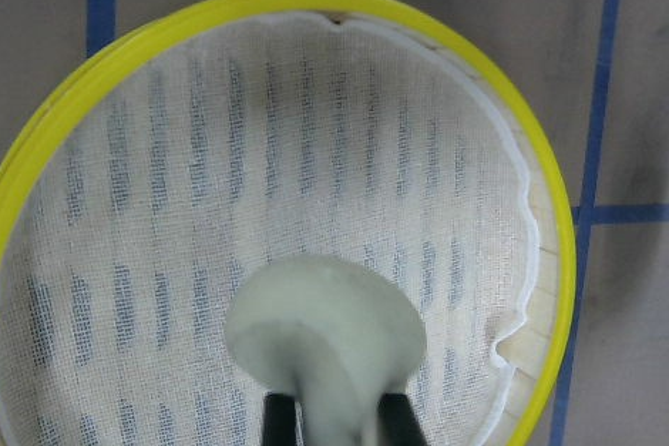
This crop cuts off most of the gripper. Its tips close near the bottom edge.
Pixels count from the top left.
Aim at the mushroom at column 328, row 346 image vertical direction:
up
